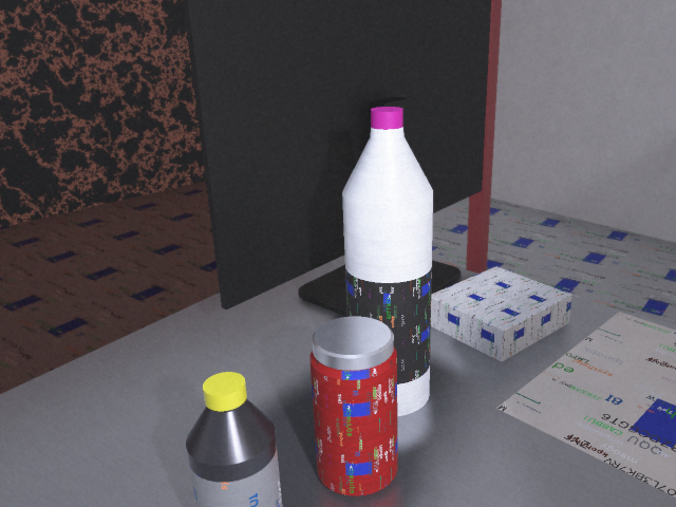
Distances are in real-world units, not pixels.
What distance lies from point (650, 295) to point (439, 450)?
2211 mm

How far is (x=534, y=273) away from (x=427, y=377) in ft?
7.22

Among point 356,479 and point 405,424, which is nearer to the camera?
point 356,479

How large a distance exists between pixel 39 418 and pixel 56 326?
1.93 meters

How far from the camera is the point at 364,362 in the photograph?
486 millimetres

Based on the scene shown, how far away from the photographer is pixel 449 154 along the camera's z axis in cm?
99.0

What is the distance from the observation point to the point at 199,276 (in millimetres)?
2829

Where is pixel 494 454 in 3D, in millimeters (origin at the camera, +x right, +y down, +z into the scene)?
(150, 193, 579)

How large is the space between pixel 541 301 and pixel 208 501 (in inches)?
19.32

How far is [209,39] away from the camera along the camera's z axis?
61.1 cm

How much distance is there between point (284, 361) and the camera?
750mm

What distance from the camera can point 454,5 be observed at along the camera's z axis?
2.975 feet

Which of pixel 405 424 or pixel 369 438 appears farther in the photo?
pixel 405 424

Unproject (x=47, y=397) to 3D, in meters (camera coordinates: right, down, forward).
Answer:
(-0.325, 0.161, 0.706)

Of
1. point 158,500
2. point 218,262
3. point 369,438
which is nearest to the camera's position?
point 369,438

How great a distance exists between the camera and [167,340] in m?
0.81

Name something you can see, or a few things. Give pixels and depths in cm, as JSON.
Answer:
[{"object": "monitor", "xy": [315, 123], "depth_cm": 74.6}, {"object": "bottle", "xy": [232, 449], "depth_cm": 43.8}]

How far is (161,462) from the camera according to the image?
1.958ft
